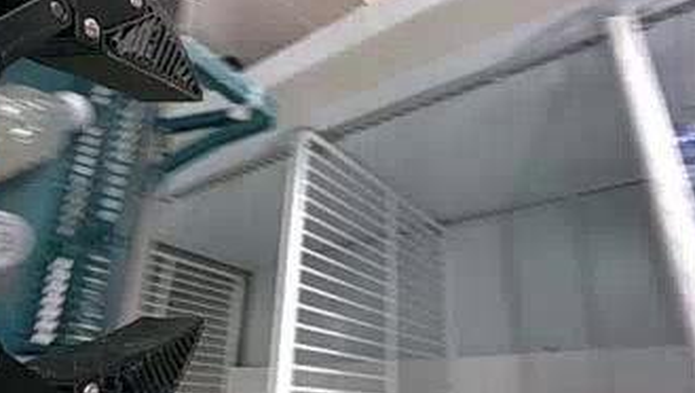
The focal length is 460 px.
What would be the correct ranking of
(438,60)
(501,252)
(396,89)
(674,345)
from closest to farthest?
(438,60) < (396,89) < (674,345) < (501,252)

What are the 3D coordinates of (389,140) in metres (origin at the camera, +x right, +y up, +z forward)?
(0.045, 0.059, 0.487)

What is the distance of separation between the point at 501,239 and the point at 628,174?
185 mm

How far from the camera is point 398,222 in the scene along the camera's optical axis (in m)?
0.633

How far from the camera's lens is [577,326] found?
0.560m

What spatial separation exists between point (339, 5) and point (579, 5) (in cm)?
99.5

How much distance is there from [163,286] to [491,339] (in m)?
0.540

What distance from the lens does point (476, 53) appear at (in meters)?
0.368

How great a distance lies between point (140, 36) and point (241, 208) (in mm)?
521

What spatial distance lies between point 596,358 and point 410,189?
29.6cm

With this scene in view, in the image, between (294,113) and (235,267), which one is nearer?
(294,113)

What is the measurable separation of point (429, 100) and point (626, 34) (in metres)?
0.167

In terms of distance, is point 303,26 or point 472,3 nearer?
point 472,3

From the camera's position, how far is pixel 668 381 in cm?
47.4

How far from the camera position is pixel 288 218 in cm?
41.3

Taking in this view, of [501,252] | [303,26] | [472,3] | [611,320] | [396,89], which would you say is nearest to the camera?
[472,3]

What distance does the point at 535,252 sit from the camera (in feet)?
2.031

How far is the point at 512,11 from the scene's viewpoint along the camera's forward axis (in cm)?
32.8

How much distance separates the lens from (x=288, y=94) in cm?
42.2

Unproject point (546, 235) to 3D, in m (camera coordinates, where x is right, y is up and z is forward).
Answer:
(0.271, -0.053, 0.616)

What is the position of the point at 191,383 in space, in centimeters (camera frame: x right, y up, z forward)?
(-27.2, -32.6, 79.4)

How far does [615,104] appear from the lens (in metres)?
0.418

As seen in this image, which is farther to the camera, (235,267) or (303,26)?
(303,26)
